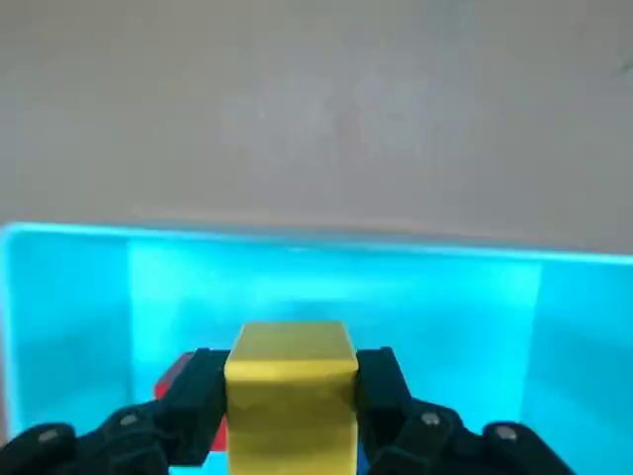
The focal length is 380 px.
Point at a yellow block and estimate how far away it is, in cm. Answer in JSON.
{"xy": [289, 371], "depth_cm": 12.5}
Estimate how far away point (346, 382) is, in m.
0.13
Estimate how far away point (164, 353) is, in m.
0.29
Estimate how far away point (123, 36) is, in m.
0.26
